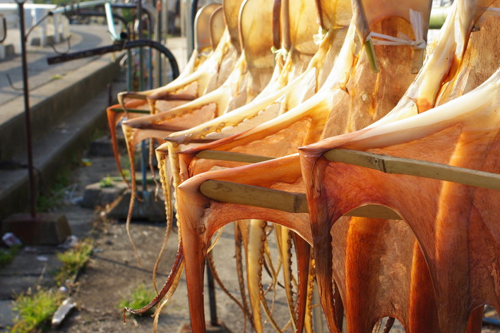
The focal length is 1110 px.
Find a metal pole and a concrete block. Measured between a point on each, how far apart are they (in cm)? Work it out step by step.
Metal pole: at (27, 112), depth ≈ 466.9 cm
Concrete block: at (38, 228), depth ≈ 475.8 cm
Difference across the image ≈ 49.9 cm
Depth difference = 475.8 − 466.9 = 8.9 cm
Total distance = √(difference across the image² + depth difference²) = √(49.9² + 8.9²) = 50.7 cm
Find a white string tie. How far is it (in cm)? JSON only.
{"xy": [404, 39], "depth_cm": 247.6}
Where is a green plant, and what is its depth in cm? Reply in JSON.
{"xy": [73, 260], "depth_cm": 446.9}
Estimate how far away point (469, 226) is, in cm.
223.0
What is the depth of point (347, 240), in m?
2.368
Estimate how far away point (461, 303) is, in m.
2.230
